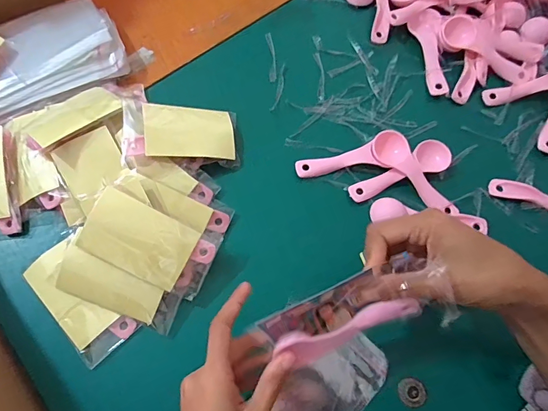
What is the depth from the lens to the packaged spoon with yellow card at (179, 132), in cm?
38.4
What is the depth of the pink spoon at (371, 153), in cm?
39.6
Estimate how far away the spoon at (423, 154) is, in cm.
39.6
